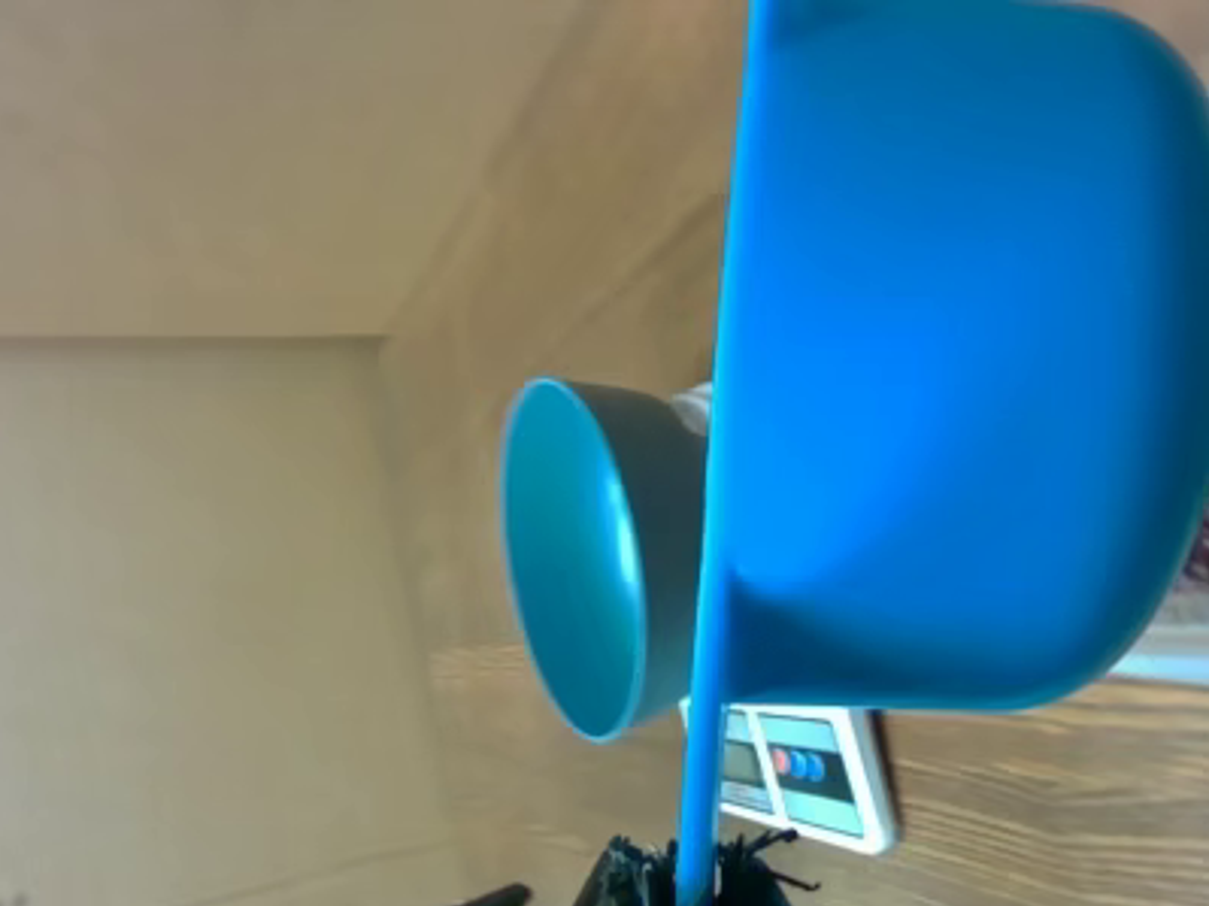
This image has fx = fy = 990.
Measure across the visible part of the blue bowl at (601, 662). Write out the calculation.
Real span ≈ 15.8 cm
Opposite edges: (604, 386), (604, 740)
Apparent span = 740 − 386 = 354 px
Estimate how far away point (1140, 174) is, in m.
0.086
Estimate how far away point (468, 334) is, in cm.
85.3
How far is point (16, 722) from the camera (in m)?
0.957
